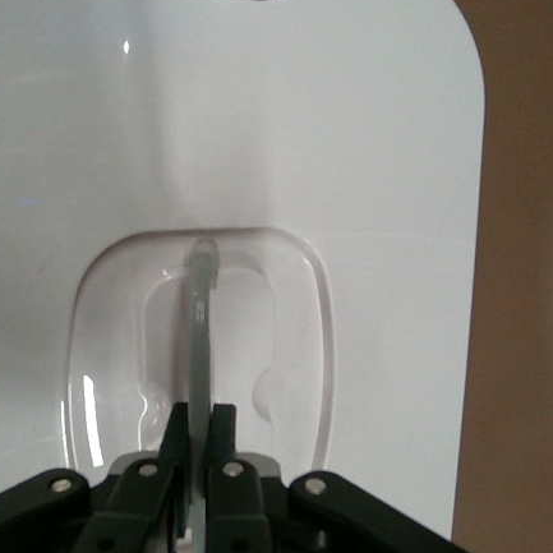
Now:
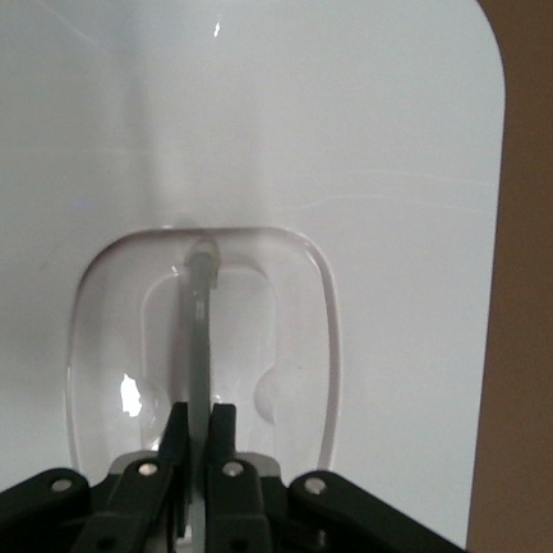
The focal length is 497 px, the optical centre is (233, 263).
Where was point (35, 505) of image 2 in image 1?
on the gripper
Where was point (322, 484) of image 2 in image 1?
on the gripper
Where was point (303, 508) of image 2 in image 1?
on the gripper
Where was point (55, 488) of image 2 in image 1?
on the gripper
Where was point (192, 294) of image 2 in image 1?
moved
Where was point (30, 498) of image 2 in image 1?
on the gripper
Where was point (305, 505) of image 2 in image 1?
on the gripper
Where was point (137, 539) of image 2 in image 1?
on the gripper
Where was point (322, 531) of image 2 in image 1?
on the gripper
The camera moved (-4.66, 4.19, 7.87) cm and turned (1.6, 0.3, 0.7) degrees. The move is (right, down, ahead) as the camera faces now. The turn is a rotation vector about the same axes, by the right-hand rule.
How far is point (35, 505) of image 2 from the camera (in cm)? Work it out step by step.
Same point in image 1: it moves with the camera, so can't triangulate
Estimated depth ≈ 10.3 cm
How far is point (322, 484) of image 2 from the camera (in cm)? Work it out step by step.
Same point in image 1: it moves with the camera, so can't triangulate
Estimated depth ≈ 10.9 cm
